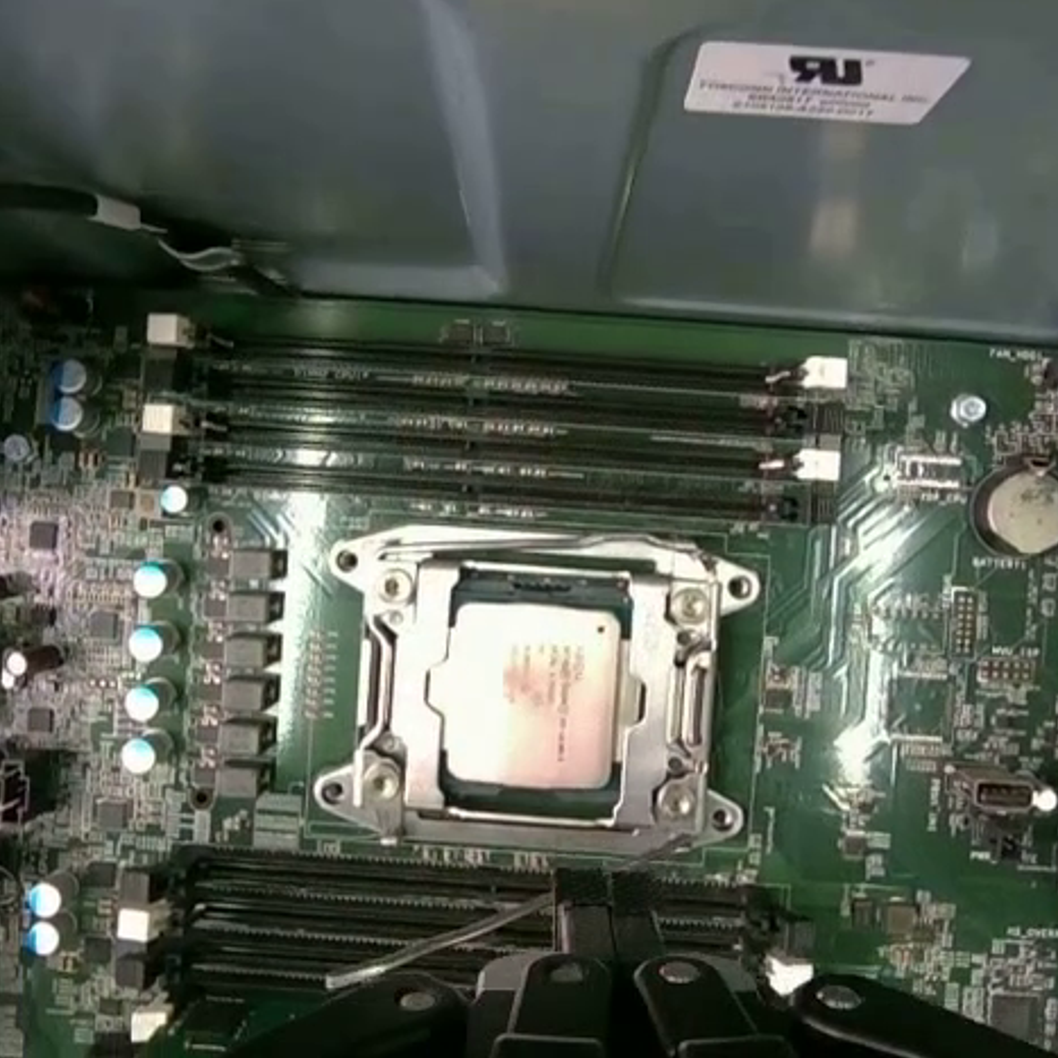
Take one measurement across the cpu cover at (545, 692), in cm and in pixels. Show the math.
Physical size ≈ 8.3 cm
Edge pixels: (361, 679), (712, 704)
Apparent size = √((712 - 361)² + (704 - 679)²) = 352 px
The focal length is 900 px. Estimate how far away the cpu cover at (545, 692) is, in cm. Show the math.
Depth = focal length · physical size / apparent size = 900 · 8.3 / 352 = 21.2 cm
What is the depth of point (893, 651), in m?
0.215
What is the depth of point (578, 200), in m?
0.149
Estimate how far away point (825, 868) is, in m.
0.215
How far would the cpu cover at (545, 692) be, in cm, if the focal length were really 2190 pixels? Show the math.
Depth = focal length · physical size / apparent size = 2190 · 8.3 / 352 = 51.6 cm
